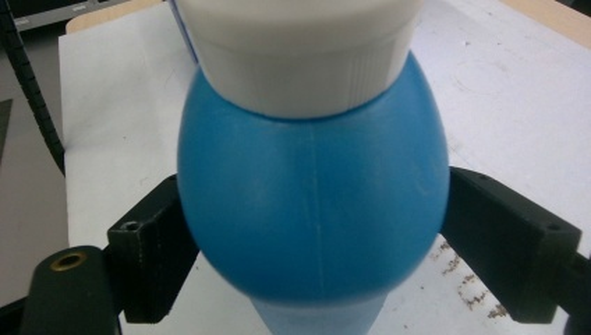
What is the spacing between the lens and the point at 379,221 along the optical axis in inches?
2.36

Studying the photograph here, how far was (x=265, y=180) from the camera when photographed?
57mm

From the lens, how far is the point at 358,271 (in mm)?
62

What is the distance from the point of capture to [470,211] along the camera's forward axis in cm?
8.6

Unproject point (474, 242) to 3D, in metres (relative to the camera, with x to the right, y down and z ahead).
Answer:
(0.051, 0.021, 0.084)

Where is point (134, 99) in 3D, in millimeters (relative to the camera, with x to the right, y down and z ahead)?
(-161, -69, 304)

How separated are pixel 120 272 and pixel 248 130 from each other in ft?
0.15

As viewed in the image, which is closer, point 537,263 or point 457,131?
point 537,263

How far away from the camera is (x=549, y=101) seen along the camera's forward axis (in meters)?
0.27

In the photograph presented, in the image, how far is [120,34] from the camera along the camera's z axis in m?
0.37

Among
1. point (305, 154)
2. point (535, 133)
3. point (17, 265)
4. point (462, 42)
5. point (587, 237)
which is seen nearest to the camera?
point (305, 154)

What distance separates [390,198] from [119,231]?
0.06 m

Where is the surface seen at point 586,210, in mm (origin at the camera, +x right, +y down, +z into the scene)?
(203, 29, 209)

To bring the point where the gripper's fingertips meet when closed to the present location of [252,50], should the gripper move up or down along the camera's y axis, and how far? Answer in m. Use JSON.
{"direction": "up", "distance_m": 0.026}

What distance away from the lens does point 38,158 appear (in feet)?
3.81

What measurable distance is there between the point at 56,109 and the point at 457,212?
5.424 ft

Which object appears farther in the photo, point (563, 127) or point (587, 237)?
point (563, 127)

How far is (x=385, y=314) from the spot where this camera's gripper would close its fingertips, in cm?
11.5

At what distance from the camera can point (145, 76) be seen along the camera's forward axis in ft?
1.07

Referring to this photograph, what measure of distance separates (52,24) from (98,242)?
210.9 centimetres

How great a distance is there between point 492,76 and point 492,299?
0.698 feet

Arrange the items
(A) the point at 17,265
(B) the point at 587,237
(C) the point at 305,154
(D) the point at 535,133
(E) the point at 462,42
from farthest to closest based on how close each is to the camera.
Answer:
(A) the point at 17,265, (E) the point at 462,42, (D) the point at 535,133, (B) the point at 587,237, (C) the point at 305,154

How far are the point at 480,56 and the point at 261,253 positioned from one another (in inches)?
13.46

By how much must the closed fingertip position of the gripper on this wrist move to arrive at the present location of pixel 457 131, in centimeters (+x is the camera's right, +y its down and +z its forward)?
(12.9, -3.9, 14.2)

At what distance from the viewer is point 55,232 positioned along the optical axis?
0.98 meters

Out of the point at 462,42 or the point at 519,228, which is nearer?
the point at 519,228

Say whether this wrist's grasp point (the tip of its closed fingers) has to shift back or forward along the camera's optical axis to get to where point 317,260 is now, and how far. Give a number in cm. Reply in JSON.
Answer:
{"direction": "back", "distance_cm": 5.3}
